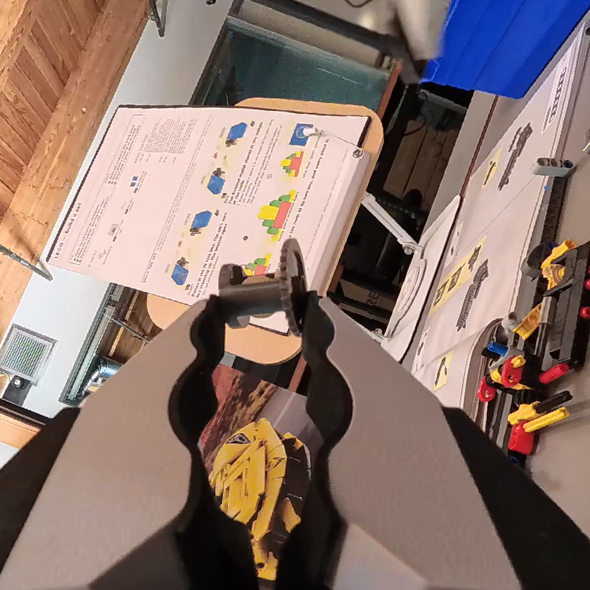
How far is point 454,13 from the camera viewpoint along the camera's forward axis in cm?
47.7

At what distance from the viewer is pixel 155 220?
27.32 inches

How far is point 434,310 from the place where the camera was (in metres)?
0.50

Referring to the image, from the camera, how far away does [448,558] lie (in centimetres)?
6.5

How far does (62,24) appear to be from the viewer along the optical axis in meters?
4.08

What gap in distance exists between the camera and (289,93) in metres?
4.77

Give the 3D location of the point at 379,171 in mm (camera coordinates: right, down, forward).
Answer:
(336, -483, 2116)

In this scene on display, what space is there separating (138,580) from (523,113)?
1.760 ft

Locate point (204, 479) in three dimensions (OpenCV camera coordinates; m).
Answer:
(-0.015, 0.031, 0.076)

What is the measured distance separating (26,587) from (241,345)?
52.3 cm

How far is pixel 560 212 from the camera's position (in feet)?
1.08

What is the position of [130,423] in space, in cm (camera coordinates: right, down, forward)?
(-3.1, 2.4, 8.6)

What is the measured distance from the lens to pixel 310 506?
78 mm

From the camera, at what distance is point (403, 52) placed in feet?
0.65
